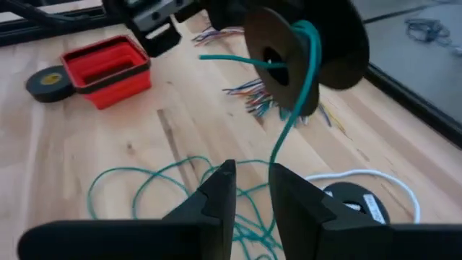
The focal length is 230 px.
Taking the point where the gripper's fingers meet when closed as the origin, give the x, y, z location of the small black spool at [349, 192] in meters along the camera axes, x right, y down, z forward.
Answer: [0.111, 0.046, 0.133]
